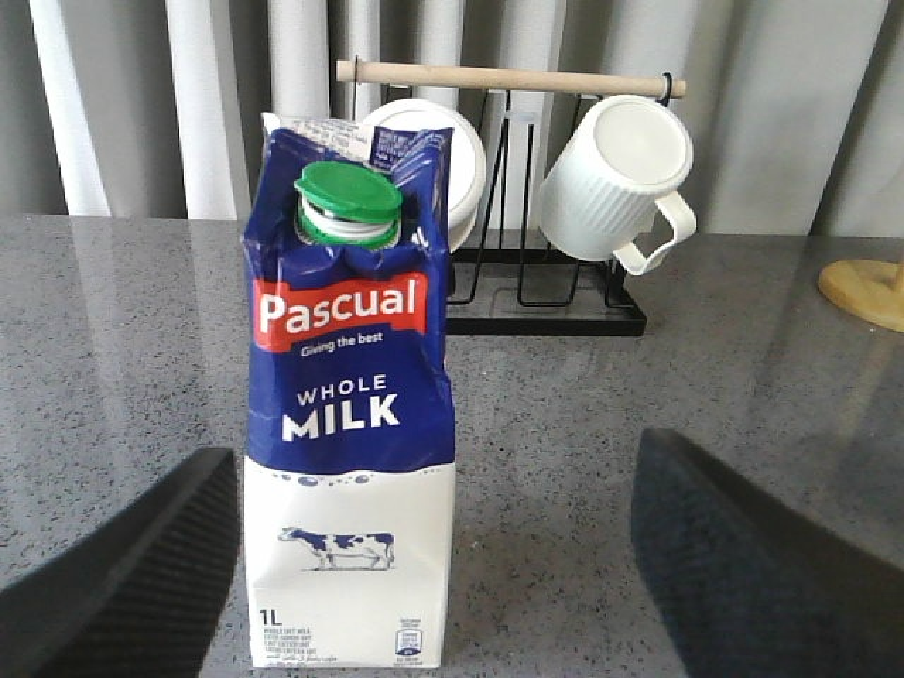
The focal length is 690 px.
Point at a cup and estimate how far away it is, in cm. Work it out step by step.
Location: (626, 158)
Edge pixels: (585, 260), (675, 116)
Span in the image = √((675 − 585)² + (260 − 116)²) = 170 px
Actual span ≈ 11.4 cm
Depth = focal length × actual span ÷ span in the image = 690 × 11.4 ÷ 170 = 46.3 cm
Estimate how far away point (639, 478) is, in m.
0.107
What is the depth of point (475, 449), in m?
0.393
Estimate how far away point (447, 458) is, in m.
0.224
